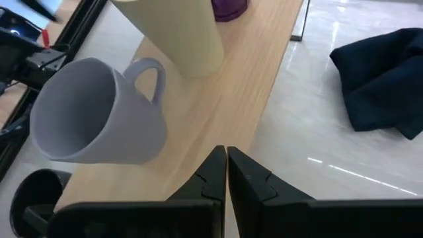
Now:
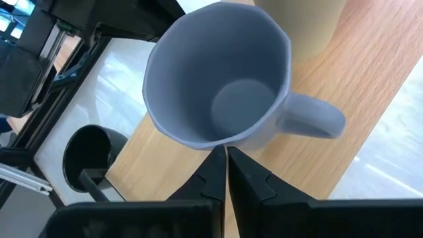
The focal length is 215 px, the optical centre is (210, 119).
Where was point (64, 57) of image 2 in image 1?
[6, 112]
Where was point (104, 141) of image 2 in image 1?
[55, 183]
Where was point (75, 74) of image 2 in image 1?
[20, 126]
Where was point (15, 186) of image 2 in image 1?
out of view
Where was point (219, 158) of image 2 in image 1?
on the gripper
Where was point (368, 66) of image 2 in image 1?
[250, 73]
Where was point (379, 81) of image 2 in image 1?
[259, 82]
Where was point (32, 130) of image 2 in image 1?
out of view
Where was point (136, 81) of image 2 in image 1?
hidden
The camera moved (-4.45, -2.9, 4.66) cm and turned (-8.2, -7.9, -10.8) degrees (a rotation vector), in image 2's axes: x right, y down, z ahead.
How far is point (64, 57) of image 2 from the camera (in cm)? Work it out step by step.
Match in image 1: (6, 112)
Lens distortion: small
Without the rotation = (6, 112) rotated by (8.2, 7.9, 10.8) degrees = (59, 51)
Parallax in y = 51 - 57 = -6 px, too small to triangulate
Estimated depth ~ 55.5 cm
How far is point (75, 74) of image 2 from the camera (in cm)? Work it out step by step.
Match in image 1: (20, 126)
Lens distortion: small
Without the rotation = (20, 126) rotated by (8.2, 7.9, 10.8) degrees = (69, 66)
Parallax in y = 66 - 74 = -8 px, too small to triangulate
Estimated depth ~ 50.0 cm
